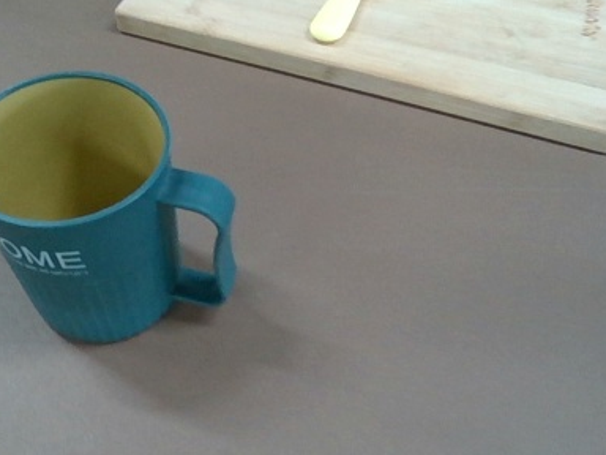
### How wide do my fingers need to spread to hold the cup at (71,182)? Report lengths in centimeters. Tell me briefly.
The cup at (71,182) is approximately 7.6 centimeters in width.

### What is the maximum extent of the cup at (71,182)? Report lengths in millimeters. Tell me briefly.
The overall length of the cup at (71,182) works out to 118 millimeters.

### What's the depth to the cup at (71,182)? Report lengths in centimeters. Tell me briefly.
The cup at (71,182) sits 30.0 centimeters from the camera.

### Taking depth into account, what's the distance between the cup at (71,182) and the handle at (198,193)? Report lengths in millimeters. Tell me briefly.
The distance from the cup at (71,182) to the handle at (198,193) is 93 millimeters.

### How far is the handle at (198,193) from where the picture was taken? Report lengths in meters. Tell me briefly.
Seen from the camera, the handle at (198,193) lies at a depth of 0.237 meters.

